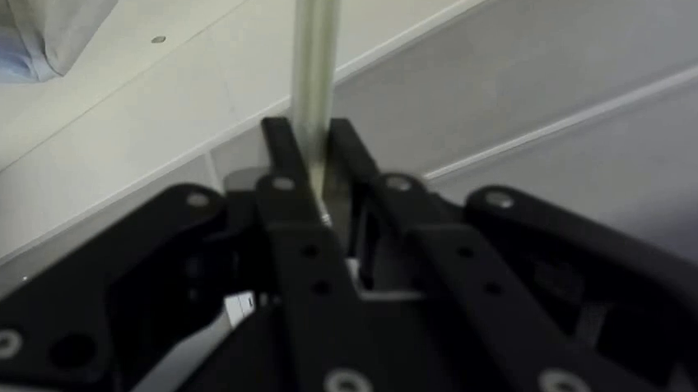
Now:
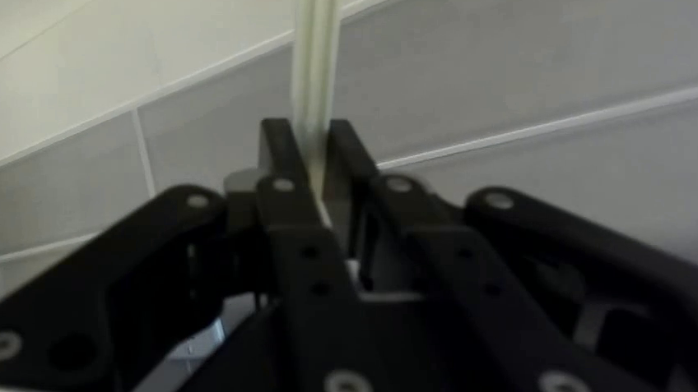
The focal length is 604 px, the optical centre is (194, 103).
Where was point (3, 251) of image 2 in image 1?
hidden
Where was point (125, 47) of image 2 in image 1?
[198, 95]
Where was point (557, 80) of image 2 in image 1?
[613, 64]
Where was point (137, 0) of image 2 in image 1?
[209, 51]
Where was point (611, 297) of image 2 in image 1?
on the gripper
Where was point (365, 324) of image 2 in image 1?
on the gripper
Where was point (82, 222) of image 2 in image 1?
hidden
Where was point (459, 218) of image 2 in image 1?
on the gripper
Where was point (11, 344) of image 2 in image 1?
on the gripper
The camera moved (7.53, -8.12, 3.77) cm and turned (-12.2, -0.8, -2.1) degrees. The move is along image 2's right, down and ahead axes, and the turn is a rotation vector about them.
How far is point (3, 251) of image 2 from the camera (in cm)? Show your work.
Match in image 1: hidden, so can't triangulate
Estimated depth ≈ 69.5 cm
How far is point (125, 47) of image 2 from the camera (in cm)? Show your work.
Match in image 1: (198, 95)
Lens distortion: small
Corrected for the turn = (198, 95) rotated by (12.2, 0.8, 2.1) degrees = (209, -36)
Shift in x = 209 − 125 = 84 px
Pixels from centre = 209 − 194 = 15 px
Depth = (focal length × move right − pixels from centre × move ahead) ÷ shift = (604 × 7.53 − 15 × 3.77) ÷ 84 = (4548.12 − 56.55) ÷ 84 = 4491.57 ÷ 84 = 53.5 cm
